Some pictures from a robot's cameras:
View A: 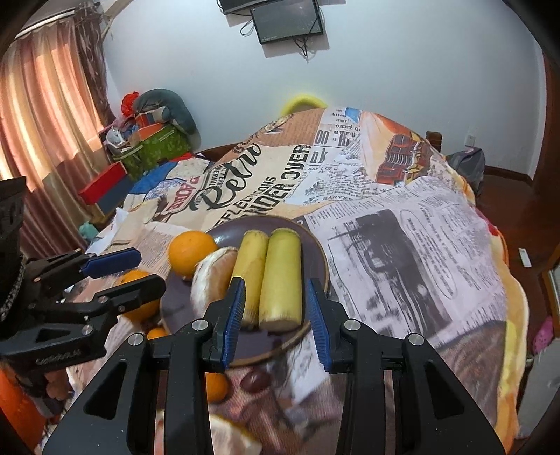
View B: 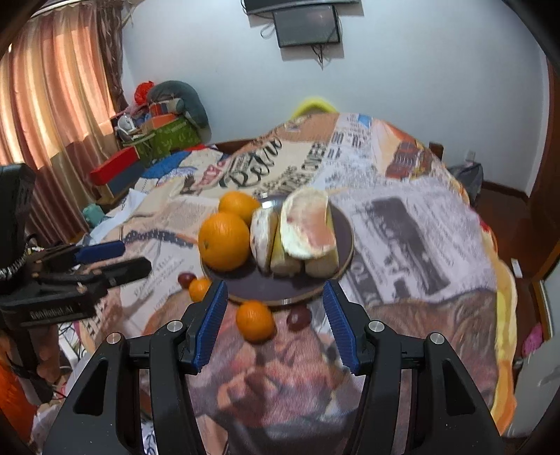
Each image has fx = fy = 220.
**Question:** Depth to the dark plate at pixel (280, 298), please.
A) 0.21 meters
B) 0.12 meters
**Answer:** A

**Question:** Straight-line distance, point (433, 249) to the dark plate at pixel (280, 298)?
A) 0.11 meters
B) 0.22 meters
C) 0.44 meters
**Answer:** B

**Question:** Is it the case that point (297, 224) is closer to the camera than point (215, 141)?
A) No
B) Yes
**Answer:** B

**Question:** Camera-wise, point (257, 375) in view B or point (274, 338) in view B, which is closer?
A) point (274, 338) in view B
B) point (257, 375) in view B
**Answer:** B

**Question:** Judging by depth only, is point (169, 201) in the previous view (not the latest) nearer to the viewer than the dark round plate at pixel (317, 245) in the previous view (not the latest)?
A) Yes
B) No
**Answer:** B

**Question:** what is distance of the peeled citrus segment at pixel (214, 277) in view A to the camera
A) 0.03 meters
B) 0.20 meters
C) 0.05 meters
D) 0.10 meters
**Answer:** B

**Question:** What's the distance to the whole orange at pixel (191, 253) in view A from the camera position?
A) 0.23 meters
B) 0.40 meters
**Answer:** A

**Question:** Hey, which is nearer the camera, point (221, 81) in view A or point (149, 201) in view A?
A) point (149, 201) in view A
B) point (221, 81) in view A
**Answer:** A

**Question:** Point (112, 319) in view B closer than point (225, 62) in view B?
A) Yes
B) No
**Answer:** A

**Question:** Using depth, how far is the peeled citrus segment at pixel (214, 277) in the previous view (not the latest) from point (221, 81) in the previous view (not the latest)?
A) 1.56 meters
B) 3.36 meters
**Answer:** A

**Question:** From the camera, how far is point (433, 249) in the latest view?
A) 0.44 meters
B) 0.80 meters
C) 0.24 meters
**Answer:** C

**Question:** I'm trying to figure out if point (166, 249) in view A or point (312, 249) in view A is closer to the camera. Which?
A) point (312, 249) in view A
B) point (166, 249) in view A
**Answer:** A

